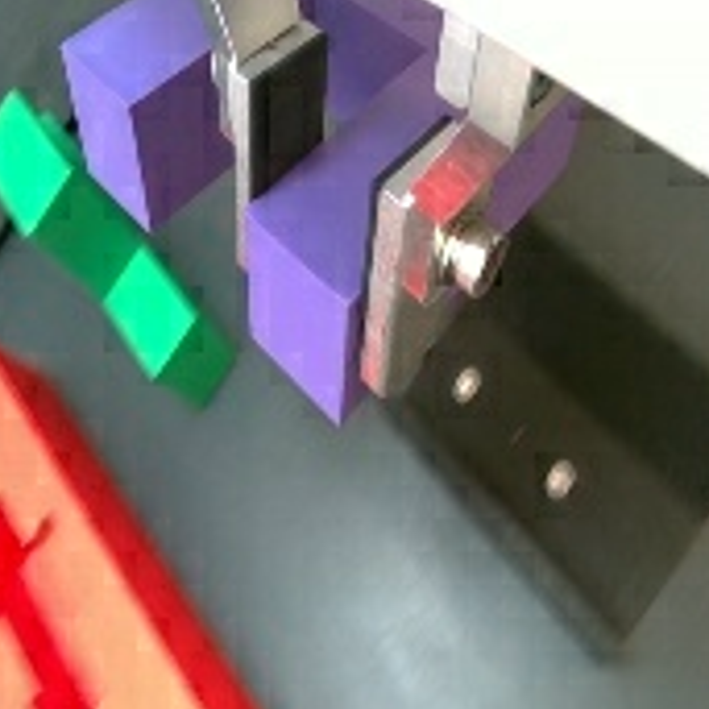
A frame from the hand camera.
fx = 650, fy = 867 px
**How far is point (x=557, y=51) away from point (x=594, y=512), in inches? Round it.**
Approx. 9in

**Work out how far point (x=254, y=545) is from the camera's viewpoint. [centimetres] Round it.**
Approx. 32cm

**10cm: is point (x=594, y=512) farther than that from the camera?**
Yes

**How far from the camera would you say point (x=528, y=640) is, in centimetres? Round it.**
Approx. 28cm

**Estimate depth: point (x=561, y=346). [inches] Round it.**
Approx. 11in

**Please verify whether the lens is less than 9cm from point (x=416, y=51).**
No

